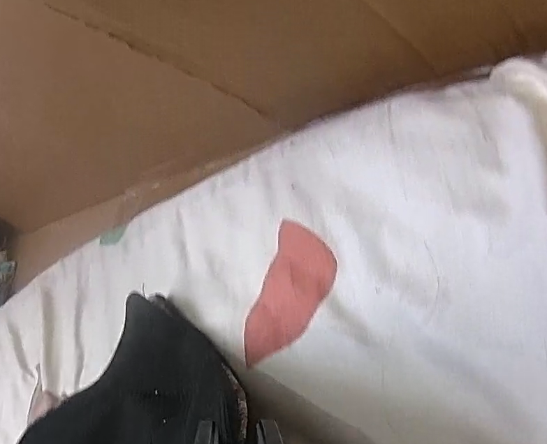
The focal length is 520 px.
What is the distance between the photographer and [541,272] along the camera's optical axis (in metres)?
0.172

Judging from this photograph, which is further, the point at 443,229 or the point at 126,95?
the point at 126,95

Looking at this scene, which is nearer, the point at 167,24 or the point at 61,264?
the point at 167,24

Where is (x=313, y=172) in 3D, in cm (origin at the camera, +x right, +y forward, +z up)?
(2.2, 29.1, 2.8)

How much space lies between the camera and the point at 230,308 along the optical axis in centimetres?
29.5

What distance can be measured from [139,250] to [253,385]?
173 mm

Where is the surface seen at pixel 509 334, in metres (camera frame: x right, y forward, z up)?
(0.087, 0.174, -0.038)

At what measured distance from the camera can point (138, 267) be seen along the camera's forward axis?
37.9 cm

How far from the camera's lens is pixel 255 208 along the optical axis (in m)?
0.315

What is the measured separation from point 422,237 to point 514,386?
0.078 m

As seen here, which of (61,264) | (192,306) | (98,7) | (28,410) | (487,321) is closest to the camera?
(487,321)

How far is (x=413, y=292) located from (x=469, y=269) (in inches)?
1.08

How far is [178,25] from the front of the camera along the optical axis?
0.258 meters

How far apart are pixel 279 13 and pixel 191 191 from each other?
0.170 m

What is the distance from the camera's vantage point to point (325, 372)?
231 mm

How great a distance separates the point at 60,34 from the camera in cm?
28.6

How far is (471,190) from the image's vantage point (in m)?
0.209
